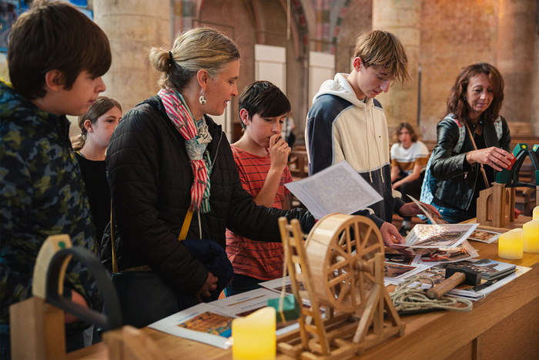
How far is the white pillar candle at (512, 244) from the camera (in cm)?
208.6
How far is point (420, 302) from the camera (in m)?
1.509
